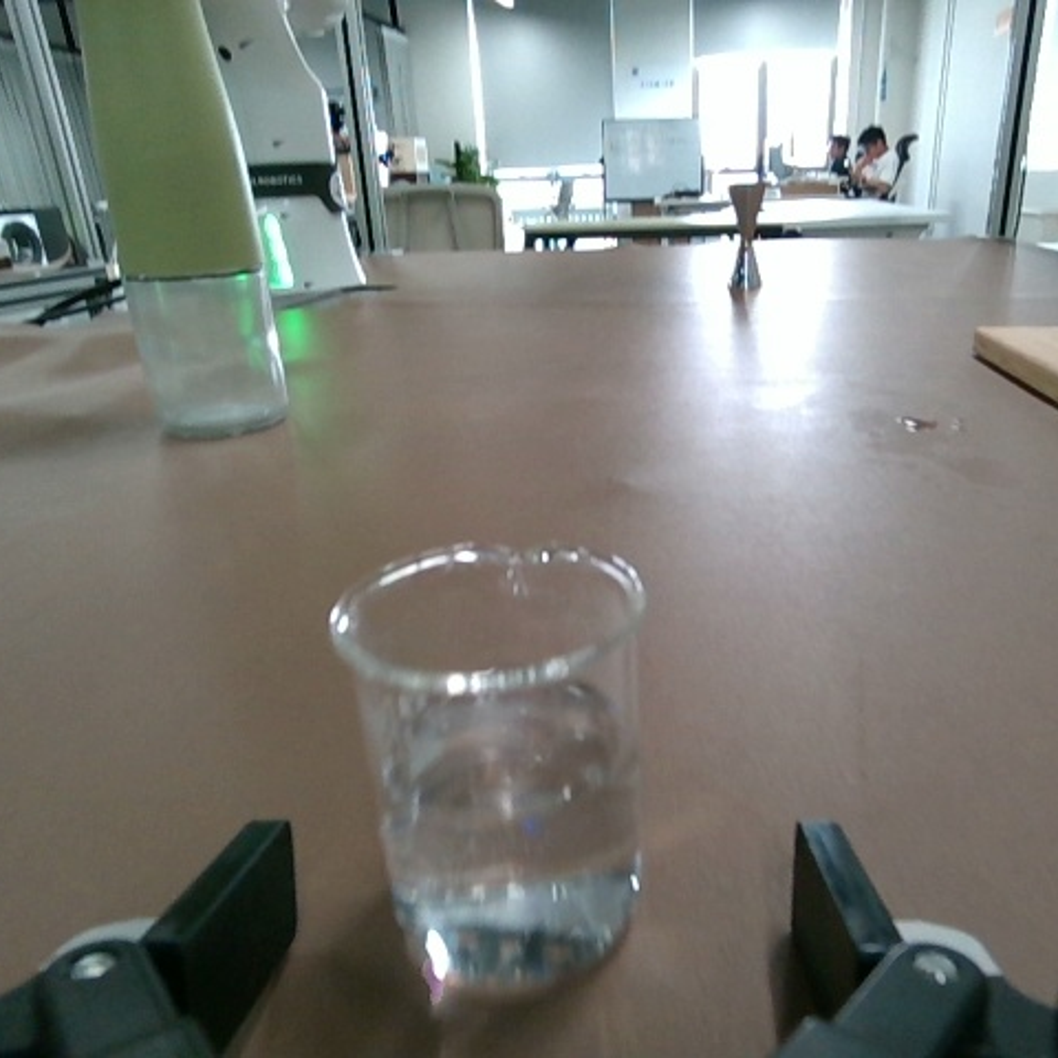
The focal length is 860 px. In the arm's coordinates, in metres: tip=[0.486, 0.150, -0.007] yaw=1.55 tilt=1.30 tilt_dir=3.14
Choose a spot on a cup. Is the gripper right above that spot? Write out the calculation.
Cup: pixel (488, 655)
Spot straight below the gripper: (553, 843)
Offset right in the image: about -0.010 m
Offset up in the image: about 0.014 m
Image right, in the arm's axes = (cos(yaw), sin(yaw)) = (cos(1.55), sin(1.55)) = (0.021, 1.000)
Image up, in the arm's axes = (-sin(yaw), cos(yaw)) = (-1.000, 0.021)
Move = offset right * image right + offset up * image up = -0.010 * (0.021, 1.000) + 0.014 * (-1.000, 0.021) = (-0.014, -0.010) m
New position = tip + move = (0.486, 0.150) + (-0.014, -0.010) = (0.472, 0.140) m
Length of the move = sqrt((-0.014)^2 + (-0.010)^2) = 0.017 m
Lined up (within 0.02 m)? 0.017 < 0.02, so yes
